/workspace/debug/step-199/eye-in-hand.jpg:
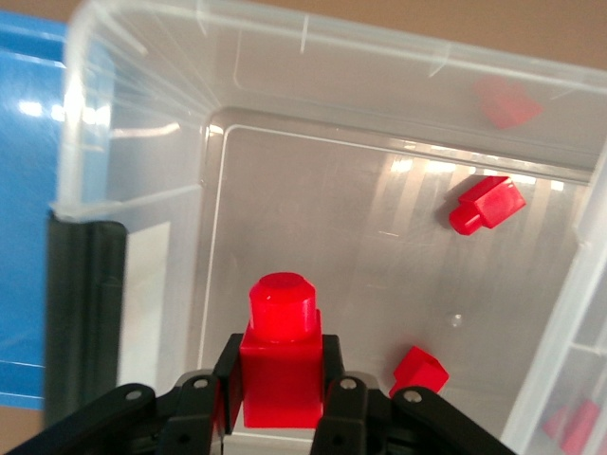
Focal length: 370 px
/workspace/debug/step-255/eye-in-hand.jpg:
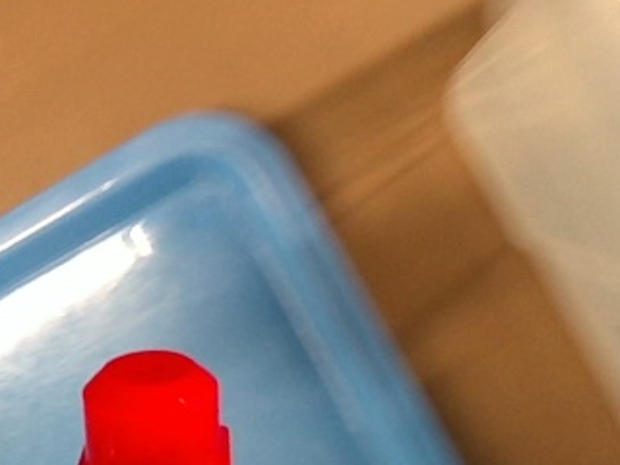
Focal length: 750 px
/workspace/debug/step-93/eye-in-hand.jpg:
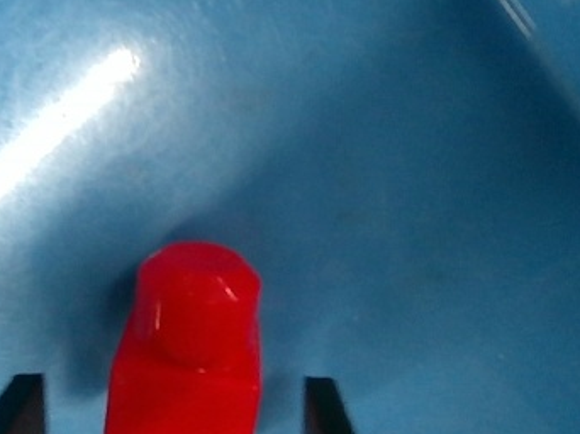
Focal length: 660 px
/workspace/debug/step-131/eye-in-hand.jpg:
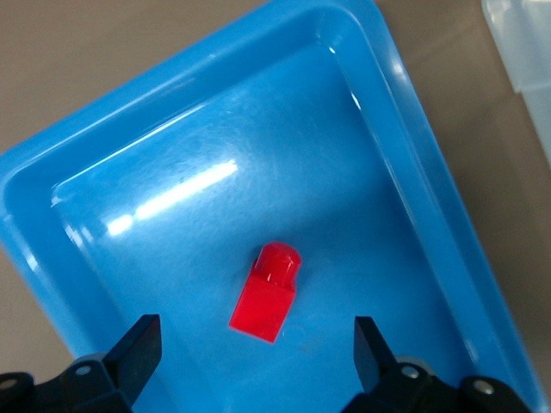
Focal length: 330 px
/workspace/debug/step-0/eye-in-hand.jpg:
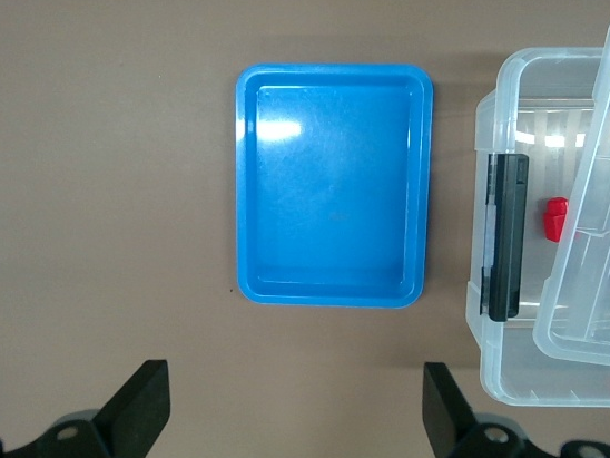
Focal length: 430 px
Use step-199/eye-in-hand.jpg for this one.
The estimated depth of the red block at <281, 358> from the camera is 13.7cm.
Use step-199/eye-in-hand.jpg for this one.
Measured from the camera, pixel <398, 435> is 10.5cm away.
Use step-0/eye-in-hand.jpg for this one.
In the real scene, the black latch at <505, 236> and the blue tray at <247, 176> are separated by 34.9cm, point to point.
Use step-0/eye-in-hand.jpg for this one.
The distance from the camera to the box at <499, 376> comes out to 47.7cm.
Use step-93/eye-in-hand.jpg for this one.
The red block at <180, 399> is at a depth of 13.6cm.
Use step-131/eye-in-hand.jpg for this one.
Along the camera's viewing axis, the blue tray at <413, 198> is 21.8cm out.
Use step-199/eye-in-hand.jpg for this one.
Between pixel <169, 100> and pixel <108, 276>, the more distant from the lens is pixel <169, 100>.
